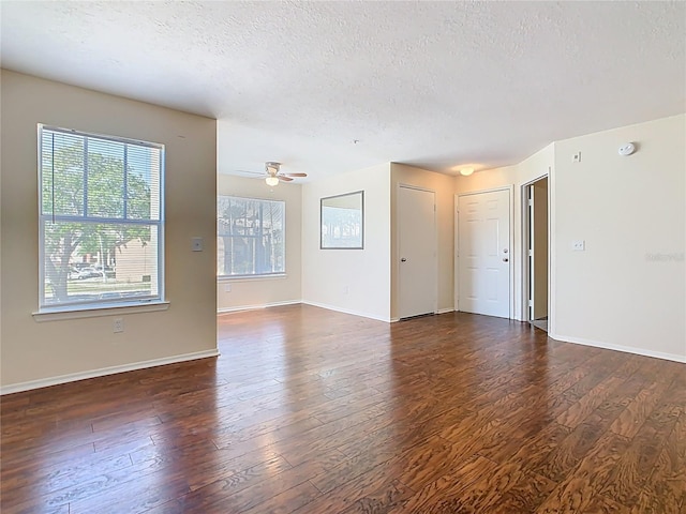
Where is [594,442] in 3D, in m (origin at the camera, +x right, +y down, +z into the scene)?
(1.44, 1.07, 2.07)

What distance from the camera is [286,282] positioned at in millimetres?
7305

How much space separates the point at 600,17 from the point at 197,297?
12.3 feet

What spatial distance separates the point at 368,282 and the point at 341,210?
1.45m

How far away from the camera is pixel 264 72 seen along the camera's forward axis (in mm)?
2701

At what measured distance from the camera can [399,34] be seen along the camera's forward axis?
2.22 metres

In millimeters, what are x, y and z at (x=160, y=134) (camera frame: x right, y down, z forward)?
(-1717, -1153, 3391)

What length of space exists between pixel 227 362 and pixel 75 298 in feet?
4.64

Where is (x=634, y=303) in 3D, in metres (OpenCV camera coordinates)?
(3.09, 0.49, 3.83)

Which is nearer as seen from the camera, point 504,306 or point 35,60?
point 35,60

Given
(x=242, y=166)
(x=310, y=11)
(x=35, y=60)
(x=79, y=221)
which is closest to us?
(x=310, y=11)

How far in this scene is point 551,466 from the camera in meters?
1.84

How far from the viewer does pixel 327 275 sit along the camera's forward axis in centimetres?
686

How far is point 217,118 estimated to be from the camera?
367 centimetres

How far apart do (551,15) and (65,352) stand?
418cm

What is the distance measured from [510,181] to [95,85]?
5436 mm

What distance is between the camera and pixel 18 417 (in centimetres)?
236

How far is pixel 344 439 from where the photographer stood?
210 cm

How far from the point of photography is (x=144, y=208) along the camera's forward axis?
338 cm

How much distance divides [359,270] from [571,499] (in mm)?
4660

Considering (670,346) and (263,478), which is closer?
(263,478)

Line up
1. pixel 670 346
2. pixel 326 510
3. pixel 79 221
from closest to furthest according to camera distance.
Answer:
1. pixel 326 510
2. pixel 79 221
3. pixel 670 346
